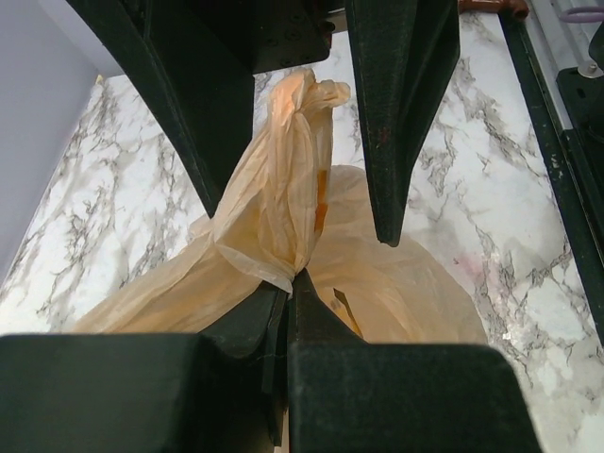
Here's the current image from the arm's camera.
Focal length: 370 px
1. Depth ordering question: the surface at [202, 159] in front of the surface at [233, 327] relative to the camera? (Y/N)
N
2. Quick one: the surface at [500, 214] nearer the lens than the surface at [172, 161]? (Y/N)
Y
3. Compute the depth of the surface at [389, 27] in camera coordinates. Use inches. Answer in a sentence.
That's 3.5 inches.
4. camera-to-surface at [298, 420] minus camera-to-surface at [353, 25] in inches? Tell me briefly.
-2.4 inches.
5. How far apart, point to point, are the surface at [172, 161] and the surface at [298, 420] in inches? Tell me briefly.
~22.5 inches
